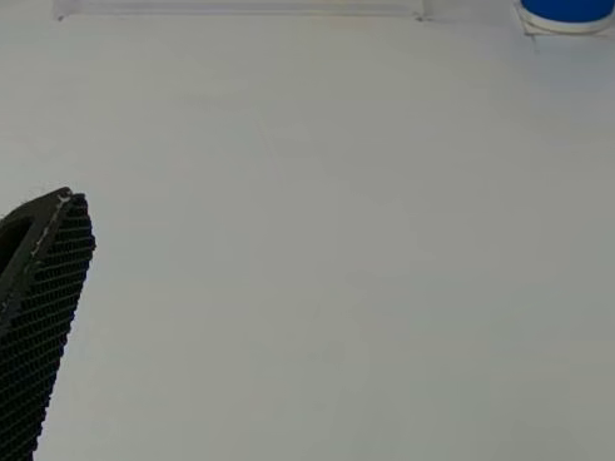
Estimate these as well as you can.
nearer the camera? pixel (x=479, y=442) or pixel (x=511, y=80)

pixel (x=479, y=442)

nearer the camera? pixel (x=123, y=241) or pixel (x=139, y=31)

pixel (x=123, y=241)

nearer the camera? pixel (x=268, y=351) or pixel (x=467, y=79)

pixel (x=268, y=351)

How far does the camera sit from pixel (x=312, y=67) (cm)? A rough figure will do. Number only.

47

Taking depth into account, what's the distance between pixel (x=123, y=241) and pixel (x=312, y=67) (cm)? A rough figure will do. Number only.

17

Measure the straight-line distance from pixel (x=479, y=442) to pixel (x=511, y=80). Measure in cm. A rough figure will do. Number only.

25

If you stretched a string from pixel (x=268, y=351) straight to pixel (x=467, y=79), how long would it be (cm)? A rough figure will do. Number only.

23

